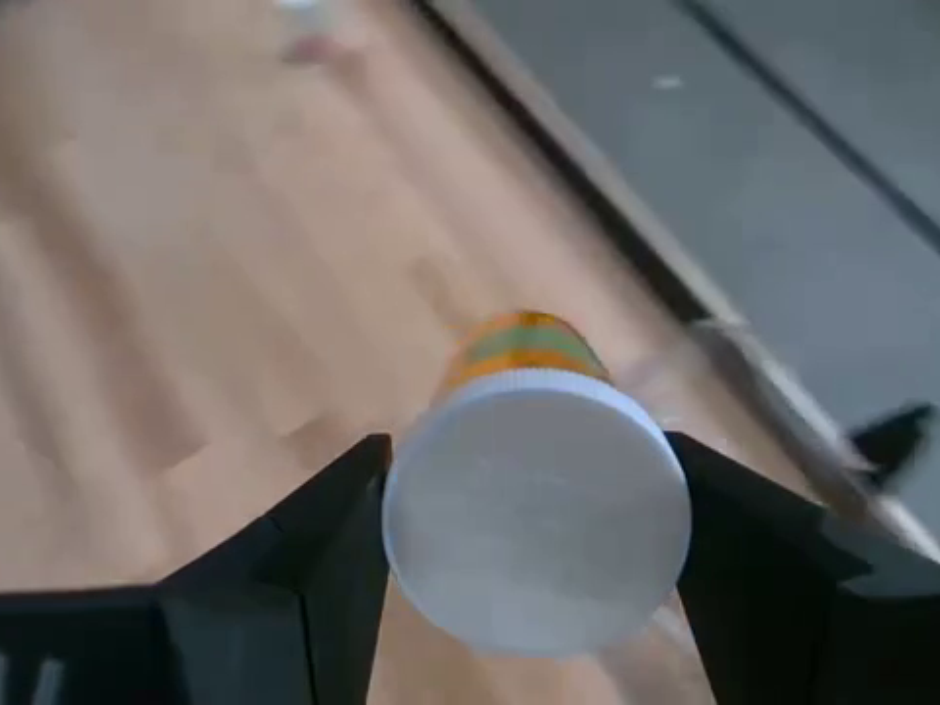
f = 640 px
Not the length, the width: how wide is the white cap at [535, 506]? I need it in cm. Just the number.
4.3
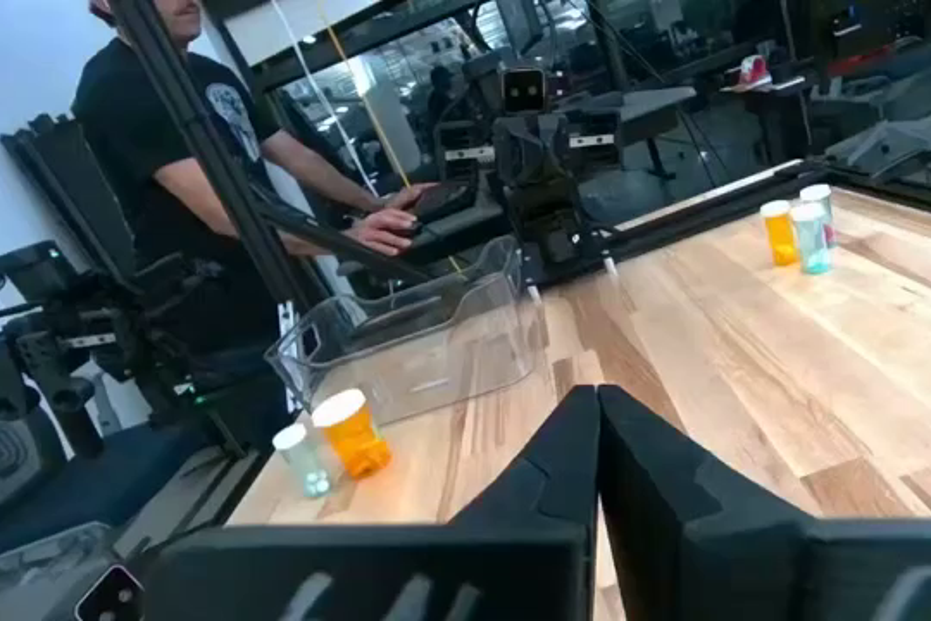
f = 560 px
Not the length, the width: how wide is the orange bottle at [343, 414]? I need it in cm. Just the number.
3.7
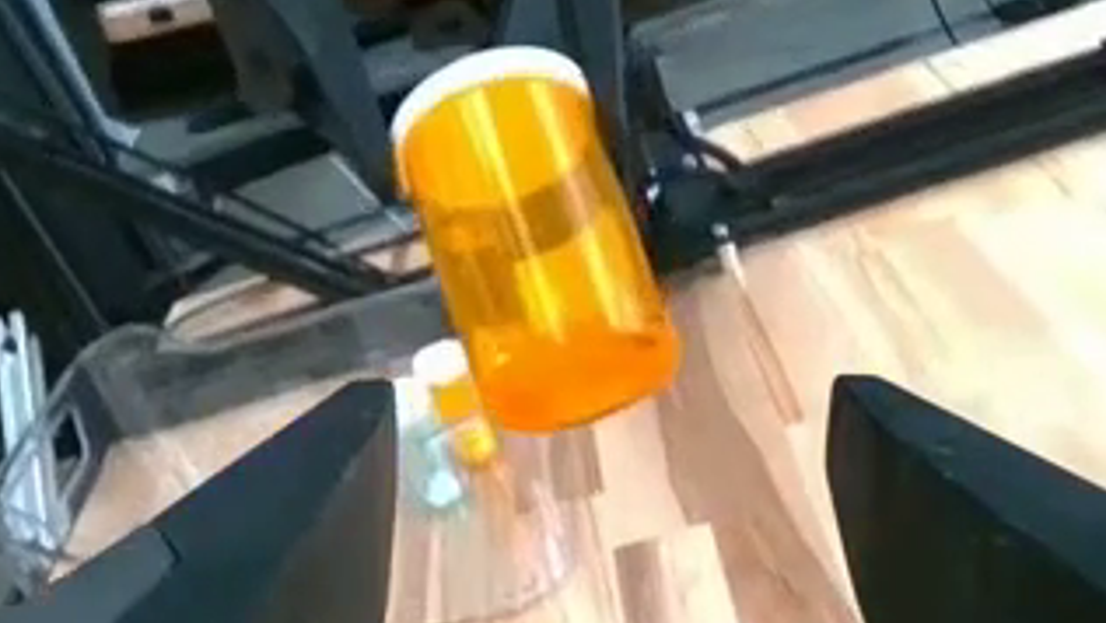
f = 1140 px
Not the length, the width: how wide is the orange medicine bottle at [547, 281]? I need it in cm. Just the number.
3.7
